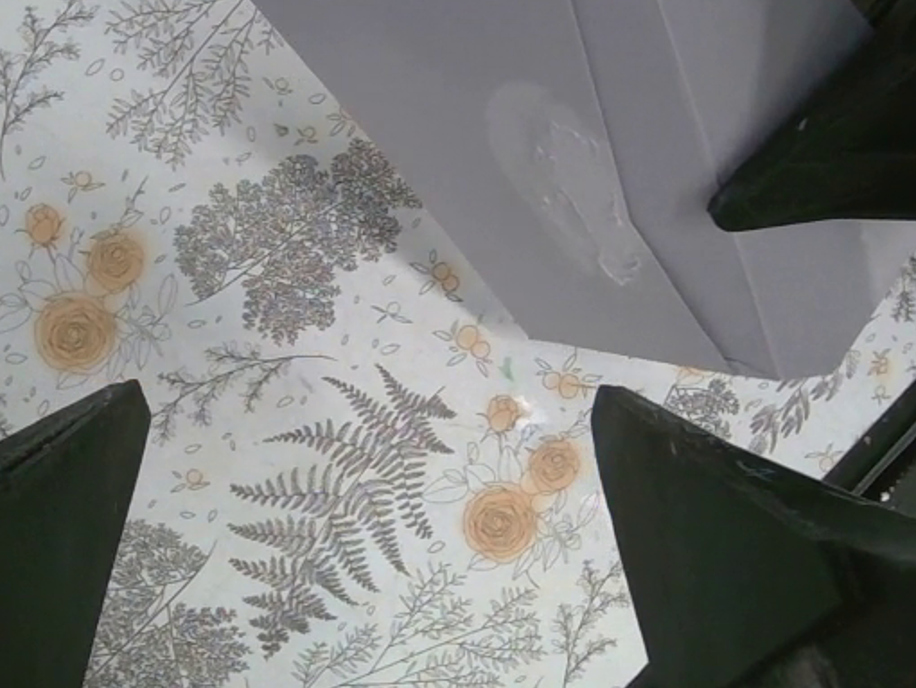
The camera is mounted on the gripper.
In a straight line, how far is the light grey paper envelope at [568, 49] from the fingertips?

9.8 cm.

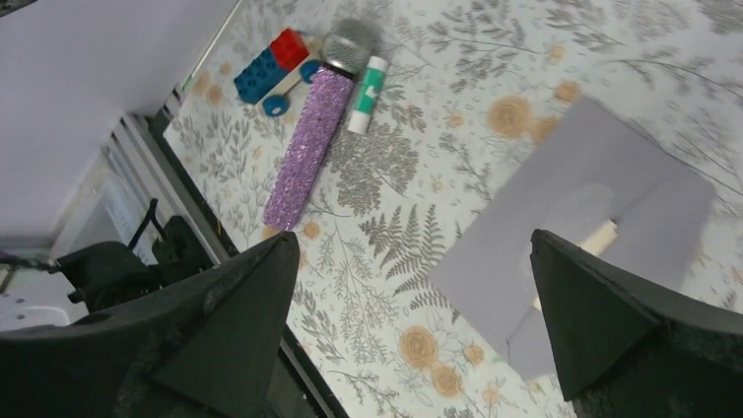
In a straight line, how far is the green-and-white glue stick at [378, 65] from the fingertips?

32.9 cm.

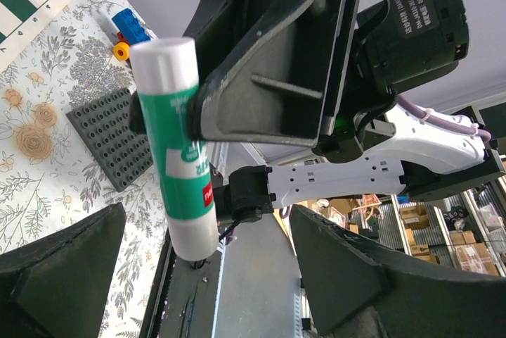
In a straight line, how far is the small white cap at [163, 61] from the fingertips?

8.4 cm.

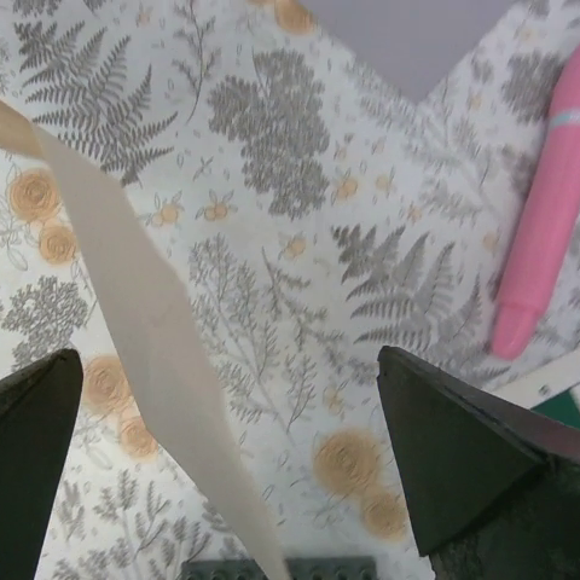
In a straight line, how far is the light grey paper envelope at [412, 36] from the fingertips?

36.0 cm.

